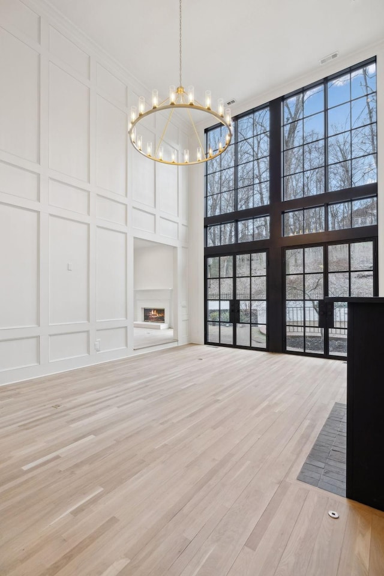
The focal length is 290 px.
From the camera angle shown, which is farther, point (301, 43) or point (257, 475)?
point (301, 43)

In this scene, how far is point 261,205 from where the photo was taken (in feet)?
22.0

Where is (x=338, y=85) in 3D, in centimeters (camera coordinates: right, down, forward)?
(300, -414, 600)

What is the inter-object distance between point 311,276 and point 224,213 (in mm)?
2610

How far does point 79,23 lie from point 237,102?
3.66m

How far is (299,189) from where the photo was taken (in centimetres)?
628

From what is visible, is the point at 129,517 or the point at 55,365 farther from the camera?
the point at 55,365

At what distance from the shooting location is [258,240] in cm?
673

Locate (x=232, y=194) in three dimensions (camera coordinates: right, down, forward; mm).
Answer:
(999, -2315, 7230)

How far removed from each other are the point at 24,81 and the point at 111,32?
1906 millimetres

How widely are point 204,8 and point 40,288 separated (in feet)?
17.2

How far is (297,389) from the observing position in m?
3.91

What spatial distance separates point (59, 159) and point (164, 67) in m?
3.10

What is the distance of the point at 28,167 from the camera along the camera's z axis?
4465 millimetres

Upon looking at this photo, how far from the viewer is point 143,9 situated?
477 centimetres

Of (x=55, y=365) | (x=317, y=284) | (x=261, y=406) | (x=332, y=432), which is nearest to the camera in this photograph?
(x=332, y=432)

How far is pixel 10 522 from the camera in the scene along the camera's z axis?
1.58 m

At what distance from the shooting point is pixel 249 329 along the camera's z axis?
6.77 meters

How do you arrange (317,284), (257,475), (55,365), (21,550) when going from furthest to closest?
(317,284) → (55,365) → (257,475) → (21,550)

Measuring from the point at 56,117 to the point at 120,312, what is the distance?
3.58 m

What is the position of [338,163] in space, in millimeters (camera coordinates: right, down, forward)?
(2915, -2484, 5852)

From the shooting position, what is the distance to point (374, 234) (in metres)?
5.31

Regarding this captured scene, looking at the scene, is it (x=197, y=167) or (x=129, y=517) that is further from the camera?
(x=197, y=167)
